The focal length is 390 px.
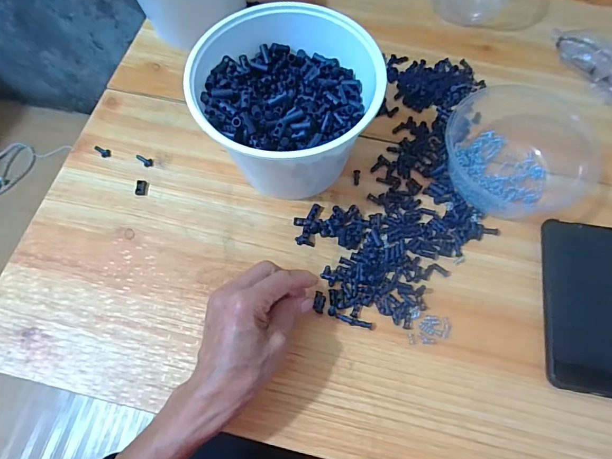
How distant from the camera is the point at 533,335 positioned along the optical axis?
0.35 m

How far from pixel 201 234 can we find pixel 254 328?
15.8 centimetres

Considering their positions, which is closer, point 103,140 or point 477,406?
point 477,406

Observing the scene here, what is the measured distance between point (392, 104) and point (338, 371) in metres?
0.31

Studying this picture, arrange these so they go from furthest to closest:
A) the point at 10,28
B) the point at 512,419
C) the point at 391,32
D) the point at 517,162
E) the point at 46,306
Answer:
the point at 10,28 > the point at 391,32 > the point at 517,162 > the point at 46,306 > the point at 512,419

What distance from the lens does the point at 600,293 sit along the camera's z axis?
357mm

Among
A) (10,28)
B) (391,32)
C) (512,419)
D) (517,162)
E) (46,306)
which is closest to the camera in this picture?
(512,419)

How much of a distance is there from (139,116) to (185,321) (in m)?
0.25

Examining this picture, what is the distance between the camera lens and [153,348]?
36.8cm

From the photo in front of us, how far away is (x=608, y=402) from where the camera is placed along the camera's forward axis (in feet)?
1.07

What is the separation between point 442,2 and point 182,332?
21.50 inches

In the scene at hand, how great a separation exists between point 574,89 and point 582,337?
304 millimetres

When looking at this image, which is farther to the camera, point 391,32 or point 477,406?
point 391,32

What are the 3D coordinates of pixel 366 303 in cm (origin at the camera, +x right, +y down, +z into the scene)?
(5.8, 7.1, 36.6)

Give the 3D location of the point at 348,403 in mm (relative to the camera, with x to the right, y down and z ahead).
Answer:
(37, 152, 334)

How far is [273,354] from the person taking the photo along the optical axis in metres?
0.29

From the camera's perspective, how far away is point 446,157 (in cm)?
42.8

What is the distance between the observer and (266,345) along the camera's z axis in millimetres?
284

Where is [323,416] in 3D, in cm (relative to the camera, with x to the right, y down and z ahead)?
(1.6, 16.2, 33.1)

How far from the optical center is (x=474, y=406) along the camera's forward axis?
0.33 m

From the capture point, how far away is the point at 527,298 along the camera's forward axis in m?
0.37

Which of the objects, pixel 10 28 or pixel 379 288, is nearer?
pixel 379 288

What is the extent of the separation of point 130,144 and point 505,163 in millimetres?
419
